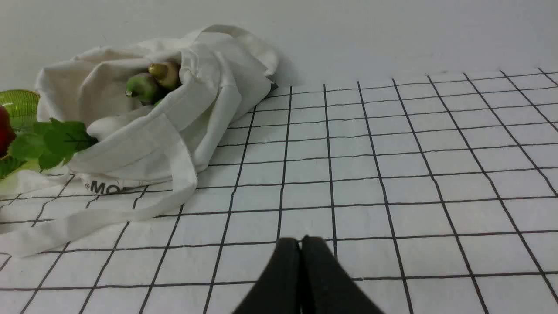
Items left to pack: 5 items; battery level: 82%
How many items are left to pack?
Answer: There are 5 items left to pack.
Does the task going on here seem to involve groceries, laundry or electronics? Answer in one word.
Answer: Groceries
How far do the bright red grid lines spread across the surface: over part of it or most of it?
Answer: The lines are black, not red; most of it.
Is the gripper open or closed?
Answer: The gripper looks closed.
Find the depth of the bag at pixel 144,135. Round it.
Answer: About 36 cm.
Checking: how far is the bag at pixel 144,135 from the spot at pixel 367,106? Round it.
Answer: Straight line: 27 cm.
